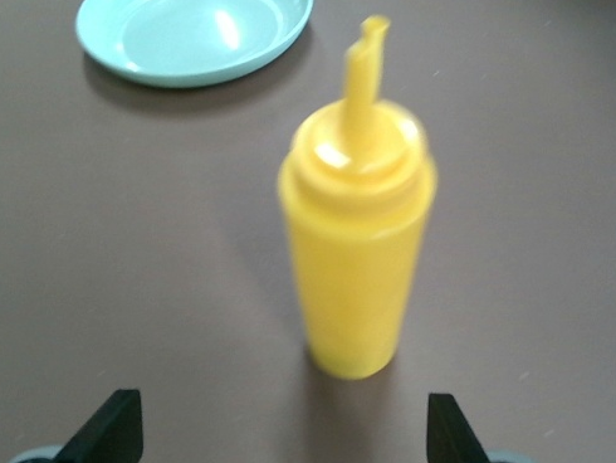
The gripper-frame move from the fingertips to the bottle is 0.8 inches to the right, 3.0 inches up and 1.0 inches back.
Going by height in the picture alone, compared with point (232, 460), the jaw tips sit higher.
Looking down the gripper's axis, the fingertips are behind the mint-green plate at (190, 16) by 11.6 inches.
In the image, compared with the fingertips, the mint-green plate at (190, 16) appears higher.
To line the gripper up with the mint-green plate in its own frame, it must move 8.4 inches up.
